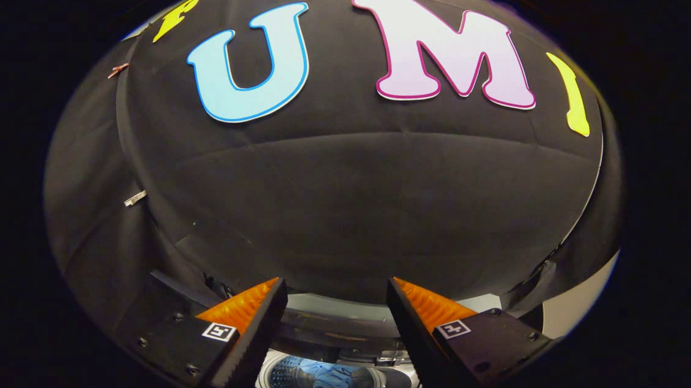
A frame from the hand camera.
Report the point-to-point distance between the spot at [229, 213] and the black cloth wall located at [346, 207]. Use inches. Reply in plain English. Roughly 13.8 inches in a straight line.
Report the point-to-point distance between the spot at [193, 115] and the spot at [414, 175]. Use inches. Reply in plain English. Roughly 21.6 inches in a straight line.
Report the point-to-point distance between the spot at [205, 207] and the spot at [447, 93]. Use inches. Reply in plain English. Roughly 28.3 inches in a straight line.
